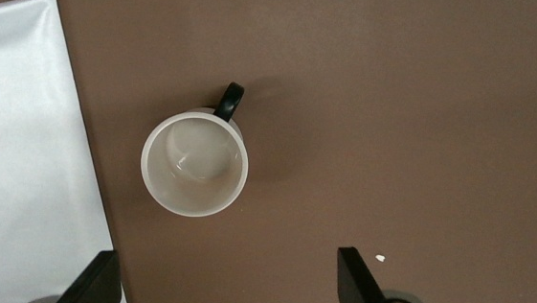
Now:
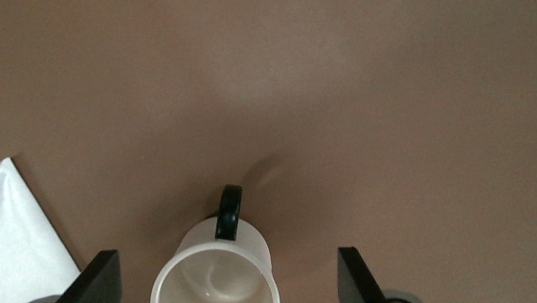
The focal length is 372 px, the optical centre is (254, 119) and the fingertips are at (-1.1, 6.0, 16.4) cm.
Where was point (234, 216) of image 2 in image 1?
[232, 106]
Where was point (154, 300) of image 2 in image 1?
[147, 145]
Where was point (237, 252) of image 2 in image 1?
[228, 130]
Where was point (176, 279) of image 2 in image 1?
[164, 142]
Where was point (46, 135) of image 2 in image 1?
out of view
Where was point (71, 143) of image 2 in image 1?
[112, 1]
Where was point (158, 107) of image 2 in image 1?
[196, 0]
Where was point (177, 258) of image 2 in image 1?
[177, 118]
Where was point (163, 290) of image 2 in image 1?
[155, 142]
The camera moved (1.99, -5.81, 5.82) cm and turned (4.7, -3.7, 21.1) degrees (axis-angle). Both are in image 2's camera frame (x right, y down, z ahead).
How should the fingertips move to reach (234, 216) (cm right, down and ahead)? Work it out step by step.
Match in image 1: (232, 106)
Lens distortion: small
With the camera's turn undone = (232, 106) rotated by (-4.7, 3.7, -21.1) degrees = (258, 140)
Shift in y = 140 − 216 = -76 px
Pixels from centre = 140 − 119 = 21 px
Depth = (focal length × move down − pixels from centre × move ahead) / shift = (372 × (-5.81) − 21 × 5.82) / (-76) = (-2161.32 − 122.22) / (-76) = -2283.54 / (-76) = 30.0 cm
Right of the camera = (x − centre x) × depth / focal length = (234 − 254) × 30.0 / 372 = -1.6 cm
Down from the camera = (y − centre y) × depth / focal length = (216 − 119) × 30.0 / 372 = 7.8 cm
From the fingertips = (right, down, depth) − fingertips = (-1.6, 7.8, 30.0) − (-1.1, 6.0, 16.4) = (-0.5, 1.8, 13.6) cm
Between the fingers? no
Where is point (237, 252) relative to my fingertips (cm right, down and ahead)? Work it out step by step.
Match in image 1: (228, 130)
Lens distortion: small
With the camera's turn undone = (228, 130) rotated by (-4.7, 3.7, -21.1) degrees = (263, 164)
Shift in y = 164 − 252 = -88 px
Pixels from centre = 164 − 119 = 45 px
Depth = (focal length × move down − pixels from centre × move ahead) / shift = (372 × (-5.81) − 45 × 5.82) / (-88) = (-2161.32 − 261.9) / (-88) = -2423.22 / (-88) = 27.5 cm
Right of the camera = (x − centre x) × depth / focal length = (237 − 254) × 27.5 / 372 = -1.3 cm
Down from the camera = (y − centre y) × depth / focal length = (252 − 119) × 27.5 / 372 = 9.8 cm
From the fingertips = (right, down, depth) − fingertips = (-1.3, 9.8, 27.5) − (-1.1, 6.0, 16.4) = (-0.2, 3.8, 11.1) cm
Between the fingers? no
